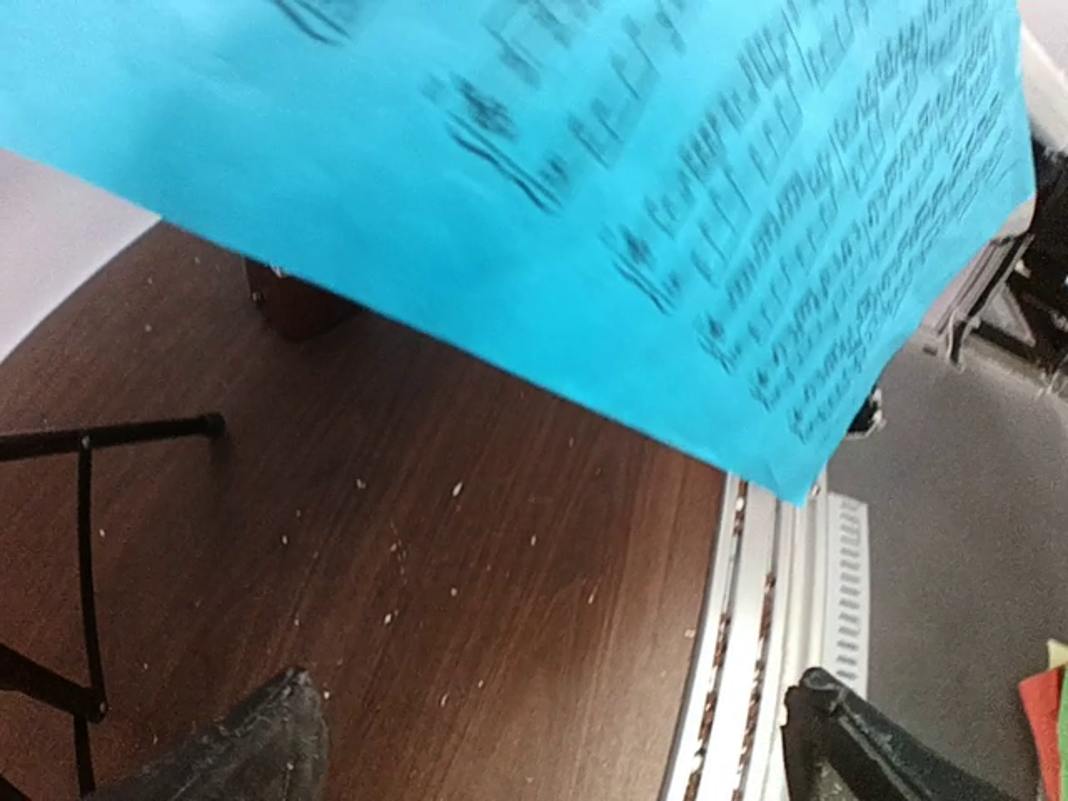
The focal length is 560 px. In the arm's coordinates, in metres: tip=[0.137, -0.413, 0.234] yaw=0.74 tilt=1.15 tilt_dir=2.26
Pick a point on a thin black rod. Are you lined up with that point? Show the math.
Thin black rod: at (187, 426)
Going straight down, the gripper lands at: (504, 785)
Gap right in the image ≈ -0.236 m
Gap up in the image ≈ 0.192 m
Image right, in the arm's axes = (cos(yaw), sin(yaw)) = (cos(0.74), sin(0.74)) = (0.738, 0.674)
Image up, in the arm's axes = (-sin(yaw), cos(yaw)) = (-0.674, 0.738)
Move = gap right * image right + gap up * image up = -0.236 * (0.738, 0.674) + 0.192 * (-0.674, 0.738) = (-0.304, -0.017) m
New position = tip + move = (0.137, -0.413) + (-0.304, -0.017) = (-0.167, -0.430) m
Distance to move = sqrt((-0.304)^2 + (-0.017)^2) = 0.304 m
Lined up (within 0.02 m)? 0.304 >= 0.02, so no
